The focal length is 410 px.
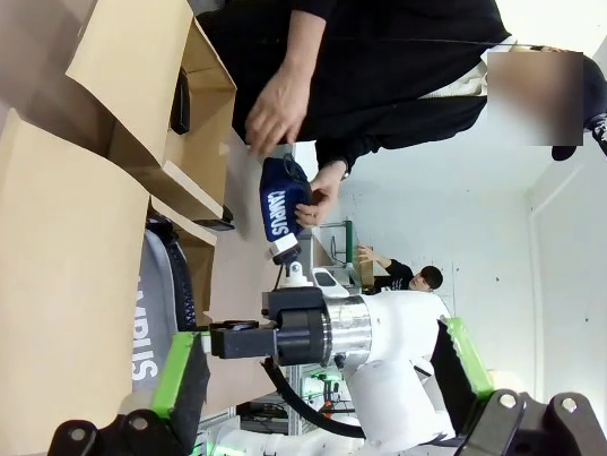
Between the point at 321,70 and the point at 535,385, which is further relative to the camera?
the point at 535,385

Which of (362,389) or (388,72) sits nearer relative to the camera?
(362,389)

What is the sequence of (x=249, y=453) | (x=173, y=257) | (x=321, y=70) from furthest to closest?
1. (x=249, y=453)
2. (x=321, y=70)
3. (x=173, y=257)

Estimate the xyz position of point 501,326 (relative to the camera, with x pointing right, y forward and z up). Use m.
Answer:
(1.755, 3.282, -0.869)

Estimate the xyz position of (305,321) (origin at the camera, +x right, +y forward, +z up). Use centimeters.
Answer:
(0.3, 44.5, -10.3)

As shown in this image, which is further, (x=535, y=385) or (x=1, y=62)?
(x=535, y=385)

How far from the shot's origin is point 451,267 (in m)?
3.513

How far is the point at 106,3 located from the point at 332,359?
0.436 meters

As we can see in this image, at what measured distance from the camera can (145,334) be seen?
0.436 metres

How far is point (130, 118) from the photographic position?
356mm

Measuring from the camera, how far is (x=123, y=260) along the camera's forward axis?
363mm

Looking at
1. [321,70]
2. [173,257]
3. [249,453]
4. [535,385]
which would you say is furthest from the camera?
[535,385]

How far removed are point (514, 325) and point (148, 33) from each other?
12.113 ft

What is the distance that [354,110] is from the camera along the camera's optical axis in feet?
2.764

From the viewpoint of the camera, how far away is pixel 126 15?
1.045 ft

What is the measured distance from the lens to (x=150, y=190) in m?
0.473

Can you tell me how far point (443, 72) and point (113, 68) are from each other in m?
0.657

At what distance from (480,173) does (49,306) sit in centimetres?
357.3

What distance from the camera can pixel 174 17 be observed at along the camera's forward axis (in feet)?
1.412

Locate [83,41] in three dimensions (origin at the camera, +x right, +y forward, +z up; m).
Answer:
(-0.168, 0.260, 0.143)

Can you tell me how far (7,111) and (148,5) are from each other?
0.582 feet

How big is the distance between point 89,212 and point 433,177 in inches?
136.08

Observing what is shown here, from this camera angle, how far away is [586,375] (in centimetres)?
242.3
